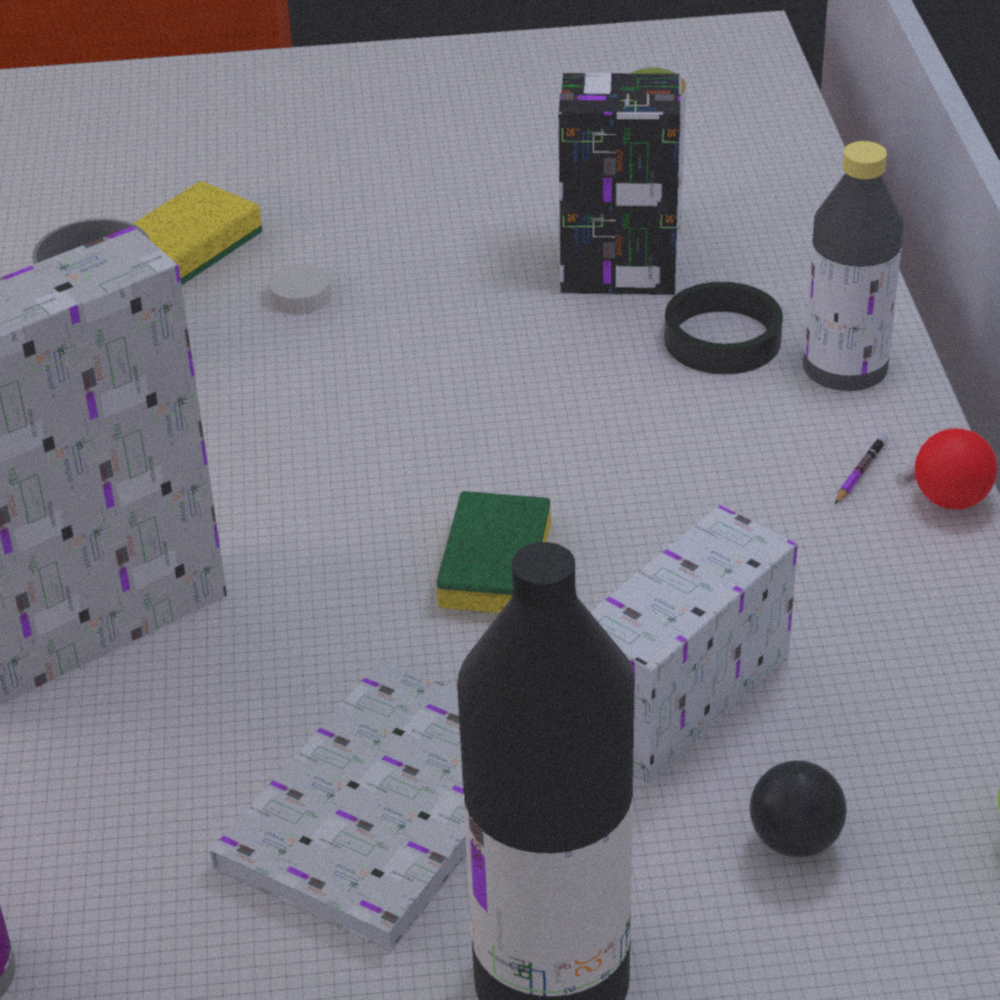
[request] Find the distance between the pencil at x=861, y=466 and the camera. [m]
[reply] 1.54 m
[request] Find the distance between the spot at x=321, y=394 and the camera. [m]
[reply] 1.64 m
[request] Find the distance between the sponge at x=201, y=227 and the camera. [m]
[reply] 1.77 m
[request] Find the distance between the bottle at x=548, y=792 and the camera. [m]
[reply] 1.05 m
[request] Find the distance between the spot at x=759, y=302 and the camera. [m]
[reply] 1.68 m
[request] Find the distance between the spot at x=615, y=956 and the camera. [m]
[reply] 1.16 m
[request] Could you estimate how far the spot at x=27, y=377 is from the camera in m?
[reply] 1.27 m
